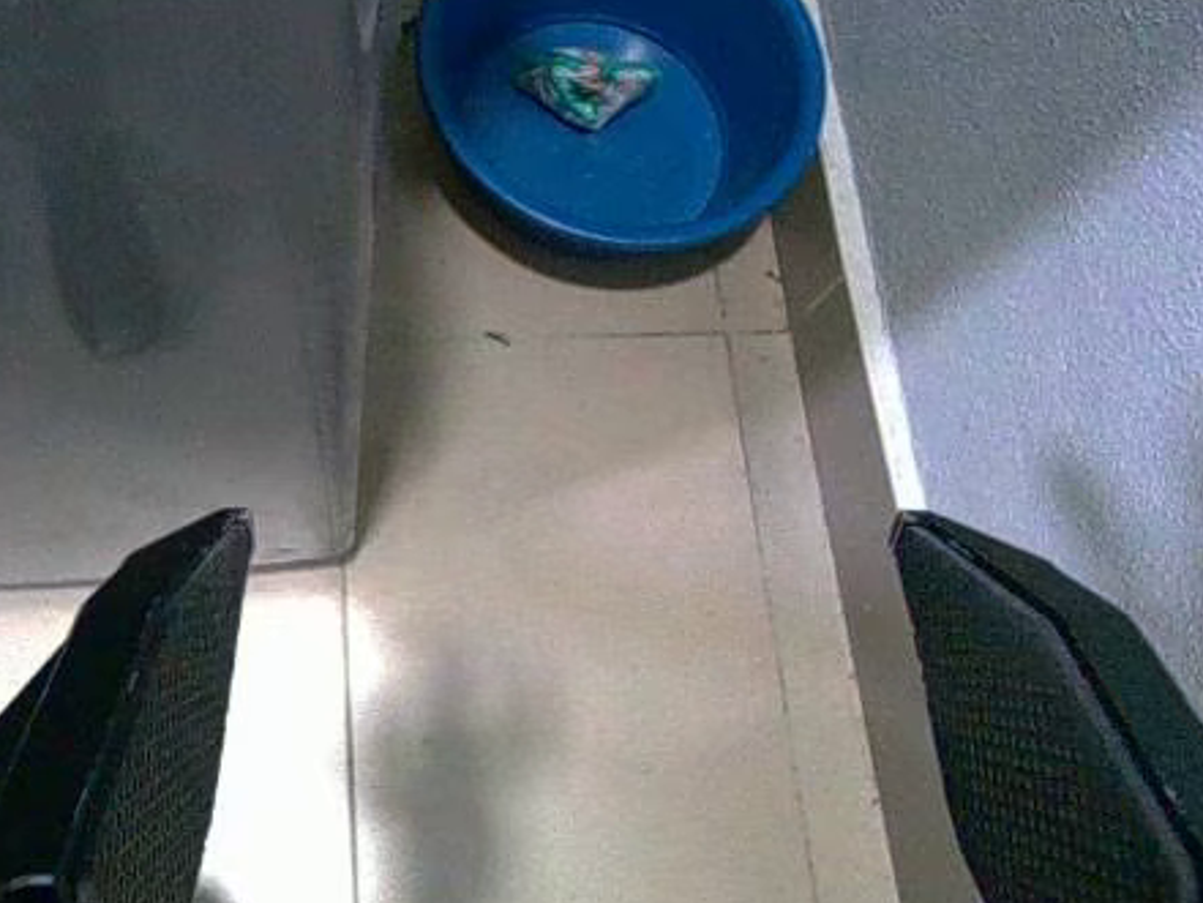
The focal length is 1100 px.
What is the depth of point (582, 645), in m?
0.710
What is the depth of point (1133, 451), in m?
0.481
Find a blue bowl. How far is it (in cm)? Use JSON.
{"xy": [729, 115], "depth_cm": 84.1}
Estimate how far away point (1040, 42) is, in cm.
53.3
